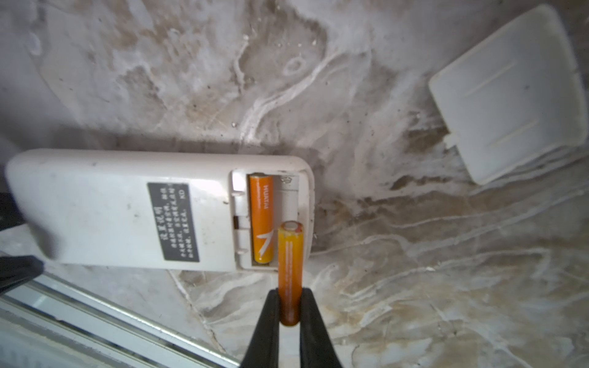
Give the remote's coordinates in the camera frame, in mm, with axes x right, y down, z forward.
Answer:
(-85, 10, 91)
